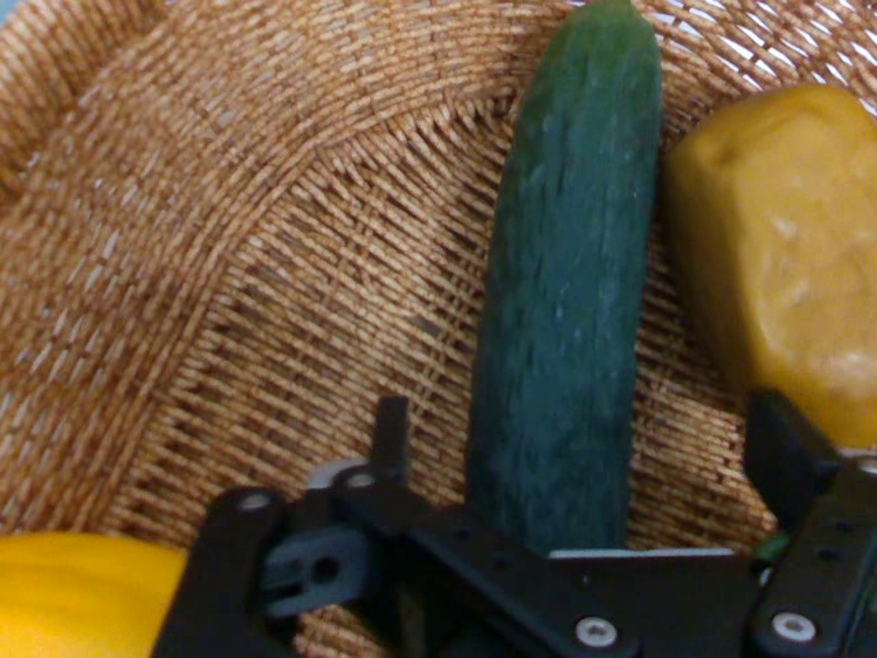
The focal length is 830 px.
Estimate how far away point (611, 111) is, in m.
0.203
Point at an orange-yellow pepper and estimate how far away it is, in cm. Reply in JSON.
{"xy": [780, 261], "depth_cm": 19.0}
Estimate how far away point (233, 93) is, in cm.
21.0
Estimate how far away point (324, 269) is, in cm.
22.8
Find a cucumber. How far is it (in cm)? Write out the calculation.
Location: (577, 302)
Opposite edges: (489, 268), (644, 282)
Size in pixels = √((644 - 489)² + (282 - 268)²) = 156 px
True size ≈ 3.8 cm
Distance = focal length · true size / size in pixels = 830 · 3.8 / 156 = 20.2 cm
